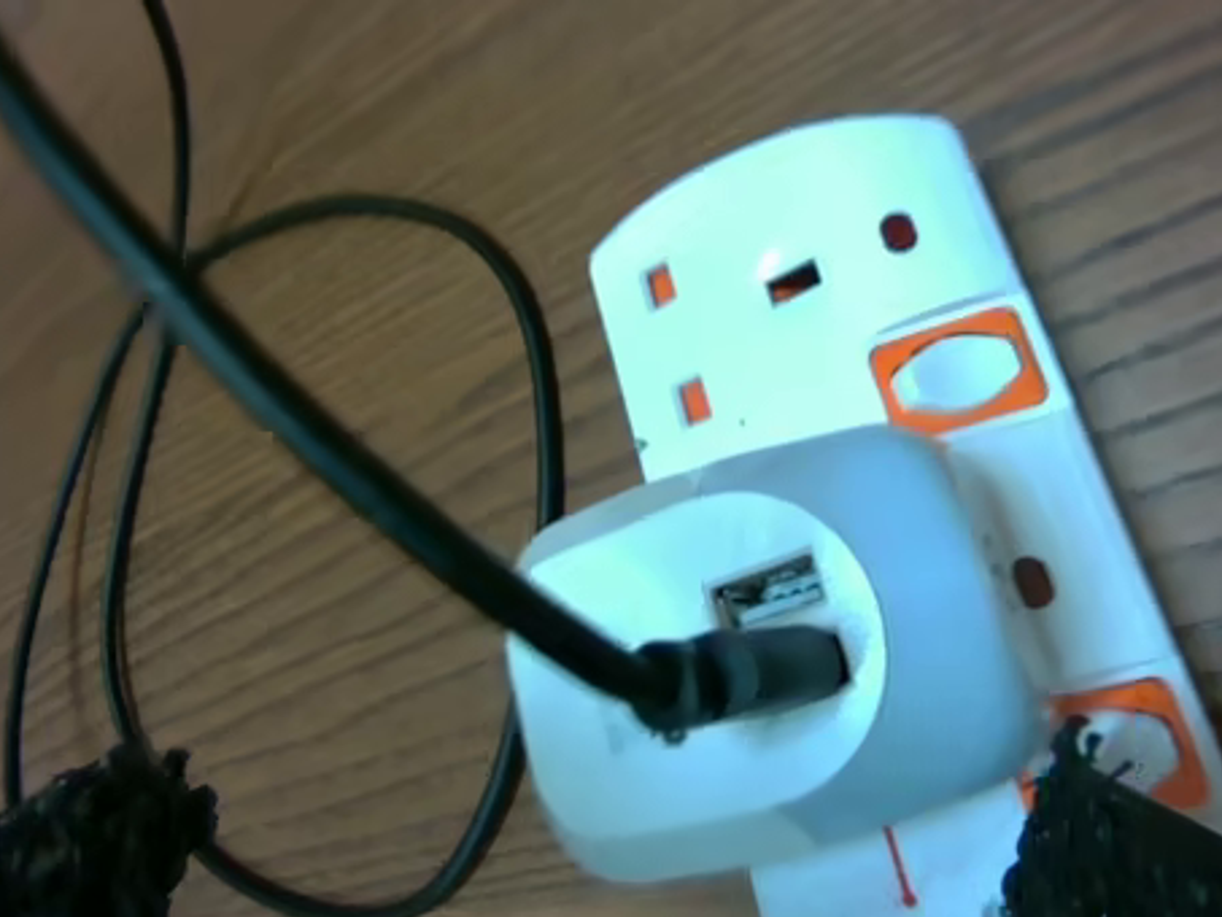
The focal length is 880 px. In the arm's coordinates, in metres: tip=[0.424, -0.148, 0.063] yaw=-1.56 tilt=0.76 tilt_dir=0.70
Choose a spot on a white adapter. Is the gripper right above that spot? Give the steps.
White adapter: pixel (824, 535)
Spot straight below the gripper: (666, 782)
Offset right in the image ≈ 0.021 m
Offset up in the image ≈ 0.029 m
Image right, in the arm's axes = (cos(yaw), sin(yaw)) = (cos(-1.56), sin(-1.56)) = (0.011, -1.000)
Image up, in the arm's axes = (-sin(yaw), cos(yaw)) = (1.000, 0.011)
Move = offset right * image right + offset up * image up = 0.021 * (0.011, -1.000) + 0.029 * (1.000, 0.011) = (0.029, -0.021) m
New position = tip + move = (0.424, -0.148) + (0.029, -0.021) = (0.453, -0.169) m
Distance to move = sqrt(0.029^2 + (-0.021)^2) = 0.036 m
Lined up (within 0.02 m)? 0.036 >= 0.02, so no
